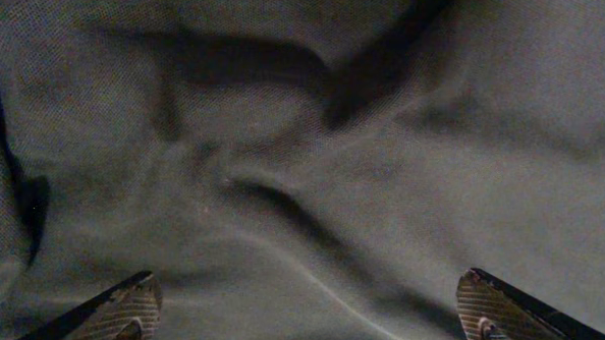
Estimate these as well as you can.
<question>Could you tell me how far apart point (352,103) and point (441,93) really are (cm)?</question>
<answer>Estimated: 4.0 centimetres.</answer>
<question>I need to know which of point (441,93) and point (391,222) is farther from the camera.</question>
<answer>Point (391,222), I'd say.</answer>
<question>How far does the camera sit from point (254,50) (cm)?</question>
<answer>It's 13.3 centimetres away.</answer>
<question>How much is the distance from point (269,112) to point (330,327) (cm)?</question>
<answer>Best guess: 13.6 centimetres.</answer>
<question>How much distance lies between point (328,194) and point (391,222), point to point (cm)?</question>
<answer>My estimate is 3.8 centimetres.</answer>
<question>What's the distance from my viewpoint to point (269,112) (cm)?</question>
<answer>The camera is 14.3 centimetres from point (269,112).</answer>
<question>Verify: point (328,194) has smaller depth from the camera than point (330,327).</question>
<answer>Yes.</answer>
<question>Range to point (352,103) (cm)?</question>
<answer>14.4 centimetres or so.</answer>
